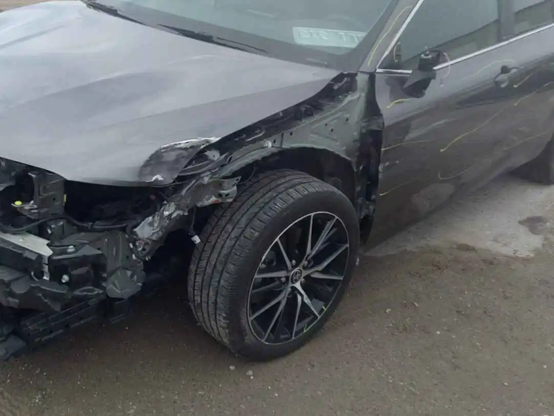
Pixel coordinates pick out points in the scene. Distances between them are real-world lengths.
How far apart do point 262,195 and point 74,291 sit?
821 millimetres

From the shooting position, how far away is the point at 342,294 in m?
3.29

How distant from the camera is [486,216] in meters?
4.81

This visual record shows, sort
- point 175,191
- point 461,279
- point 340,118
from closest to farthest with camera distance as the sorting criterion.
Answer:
point 175,191 < point 340,118 < point 461,279

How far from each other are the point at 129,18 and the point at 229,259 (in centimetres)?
159

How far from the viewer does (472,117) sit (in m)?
3.72

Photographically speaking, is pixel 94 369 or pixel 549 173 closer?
pixel 94 369

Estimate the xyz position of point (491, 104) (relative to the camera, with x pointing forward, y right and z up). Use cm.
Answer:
(386, 113, 56)

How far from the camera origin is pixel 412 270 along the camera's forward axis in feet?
13.1

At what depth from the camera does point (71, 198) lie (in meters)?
2.51

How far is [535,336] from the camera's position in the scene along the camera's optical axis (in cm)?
354

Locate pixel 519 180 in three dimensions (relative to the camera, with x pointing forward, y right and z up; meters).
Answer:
(5.44, 1.79, 0.21)

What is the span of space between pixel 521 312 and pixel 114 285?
7.28 ft

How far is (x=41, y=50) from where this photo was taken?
9.98 feet

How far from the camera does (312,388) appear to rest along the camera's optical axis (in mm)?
2959

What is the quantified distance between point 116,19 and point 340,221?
1.57m

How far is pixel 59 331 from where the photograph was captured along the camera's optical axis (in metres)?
2.47

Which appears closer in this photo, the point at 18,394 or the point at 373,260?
the point at 18,394

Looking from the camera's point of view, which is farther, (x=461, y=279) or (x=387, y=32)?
(x=461, y=279)

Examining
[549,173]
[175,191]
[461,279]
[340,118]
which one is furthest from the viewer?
[549,173]

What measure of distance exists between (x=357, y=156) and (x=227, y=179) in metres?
0.77

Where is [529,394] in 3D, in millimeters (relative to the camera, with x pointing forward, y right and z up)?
(3126, 1044, -775)

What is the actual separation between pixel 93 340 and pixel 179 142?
107cm
